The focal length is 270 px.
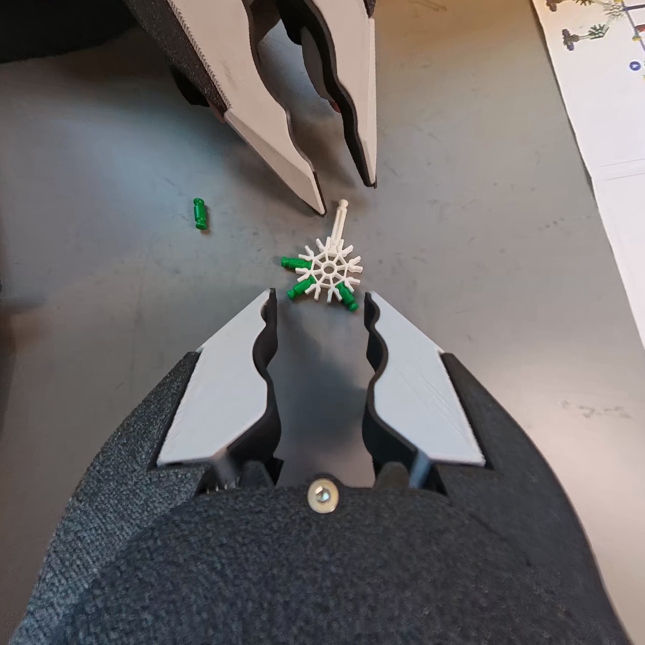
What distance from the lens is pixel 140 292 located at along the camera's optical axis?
0.524 feet

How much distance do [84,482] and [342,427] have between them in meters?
0.112

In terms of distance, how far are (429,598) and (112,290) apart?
0.635 ft

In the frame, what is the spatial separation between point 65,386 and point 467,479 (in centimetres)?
20.0

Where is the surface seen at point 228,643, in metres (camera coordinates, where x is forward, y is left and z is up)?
(0.036, 0.013, -0.043)

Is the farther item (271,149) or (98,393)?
(98,393)

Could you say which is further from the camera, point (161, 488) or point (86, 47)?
point (86, 47)

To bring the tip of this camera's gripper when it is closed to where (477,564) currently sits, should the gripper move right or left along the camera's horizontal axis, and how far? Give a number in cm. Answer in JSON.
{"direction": "right", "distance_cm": 2.5}

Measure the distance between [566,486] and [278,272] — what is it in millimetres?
195

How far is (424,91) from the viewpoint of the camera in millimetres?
175

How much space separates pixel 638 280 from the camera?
0.515ft

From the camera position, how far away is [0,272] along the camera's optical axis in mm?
162

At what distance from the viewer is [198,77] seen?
4.25 inches

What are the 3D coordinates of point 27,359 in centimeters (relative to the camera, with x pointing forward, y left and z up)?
(15.5, 16.8, -2.1)

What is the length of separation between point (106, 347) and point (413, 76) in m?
0.254

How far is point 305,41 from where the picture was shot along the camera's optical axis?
13.6 cm

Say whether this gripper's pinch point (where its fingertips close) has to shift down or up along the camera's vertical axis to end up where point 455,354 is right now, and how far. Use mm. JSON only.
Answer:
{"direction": "down", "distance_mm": 33}

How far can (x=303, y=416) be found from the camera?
150 millimetres

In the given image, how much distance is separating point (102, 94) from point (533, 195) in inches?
11.13

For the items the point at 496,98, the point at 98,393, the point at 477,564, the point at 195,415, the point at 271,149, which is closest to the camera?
the point at 477,564

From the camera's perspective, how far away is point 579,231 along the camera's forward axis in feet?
0.530

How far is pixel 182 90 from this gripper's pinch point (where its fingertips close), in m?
0.143

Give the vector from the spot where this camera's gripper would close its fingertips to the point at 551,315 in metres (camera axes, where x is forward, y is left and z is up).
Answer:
(0.003, -0.131, -0.010)

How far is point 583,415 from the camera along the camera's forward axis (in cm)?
14.8

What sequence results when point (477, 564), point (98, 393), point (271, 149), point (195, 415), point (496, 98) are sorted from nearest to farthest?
point (477, 564) → point (195, 415) → point (271, 149) → point (98, 393) → point (496, 98)

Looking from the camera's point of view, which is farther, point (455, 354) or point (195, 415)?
point (455, 354)

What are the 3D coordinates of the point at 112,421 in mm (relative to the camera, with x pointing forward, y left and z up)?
(150, 116, -55)
